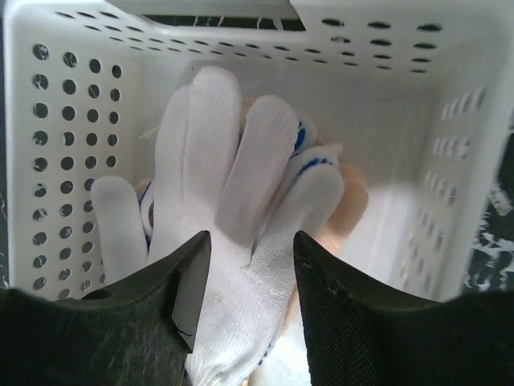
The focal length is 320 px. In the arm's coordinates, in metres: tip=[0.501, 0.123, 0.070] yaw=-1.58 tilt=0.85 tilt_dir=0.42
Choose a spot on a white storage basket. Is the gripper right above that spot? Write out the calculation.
White storage basket: at (404, 80)
Going straight down, the gripper lands at: (260, 233)
Error right in the image ≈ 0.062 m
Error up in the image ≈ 0.077 m
Image right, in the arm's axes = (cos(yaw), sin(yaw)) = (cos(-1.58), sin(-1.58)) = (-0.009, -1.000)
Image up, in the arm's axes = (-sin(yaw), cos(yaw)) = (1.000, -0.009)
Move = error right * image right + error up * image up = 0.062 * (-0.009, -1.000) + 0.077 * (1.000, -0.009) = (0.076, -0.063) m
Target = tip + move = (0.501, 0.123) + (0.076, -0.063) = (0.577, 0.060) m
Distance to move = sqrt(0.076^2 + (-0.063)^2) = 0.099 m
Lined up (within 0.02 m)? 0.099 >= 0.02, so no
